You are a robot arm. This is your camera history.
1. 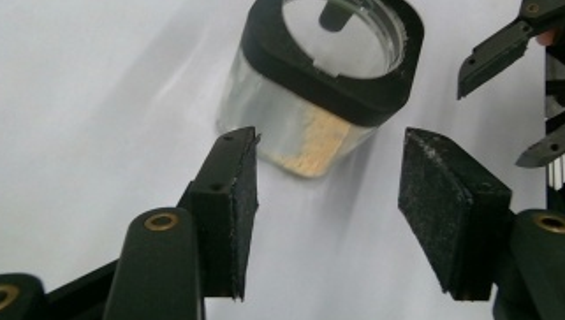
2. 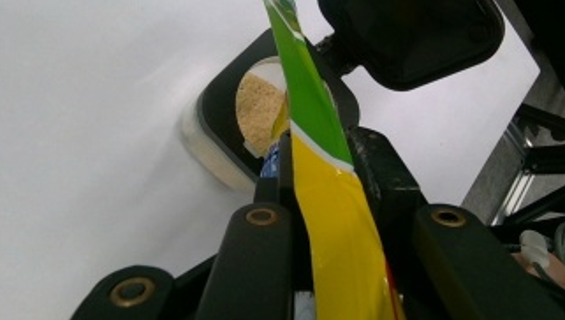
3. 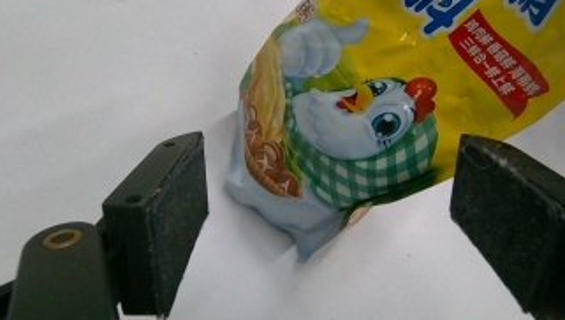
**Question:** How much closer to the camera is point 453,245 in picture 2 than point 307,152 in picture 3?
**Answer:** 8.2 centimeters

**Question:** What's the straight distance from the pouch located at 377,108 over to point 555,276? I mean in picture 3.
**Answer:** around 7.8 centimeters

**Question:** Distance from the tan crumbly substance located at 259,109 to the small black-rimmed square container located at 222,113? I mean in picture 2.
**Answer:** around 2.0 centimeters

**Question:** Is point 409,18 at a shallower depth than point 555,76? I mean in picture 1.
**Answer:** yes

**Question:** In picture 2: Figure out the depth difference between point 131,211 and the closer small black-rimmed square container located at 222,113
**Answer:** around 5.7 centimeters

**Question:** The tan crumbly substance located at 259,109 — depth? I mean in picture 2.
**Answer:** around 19.4 centimeters

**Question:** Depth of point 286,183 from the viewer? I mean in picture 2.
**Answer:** around 8.8 centimeters

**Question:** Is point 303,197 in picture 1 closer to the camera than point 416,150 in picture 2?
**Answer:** yes

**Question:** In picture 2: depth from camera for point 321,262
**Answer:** around 7.3 centimeters

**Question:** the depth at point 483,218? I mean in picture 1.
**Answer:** around 7.2 centimeters

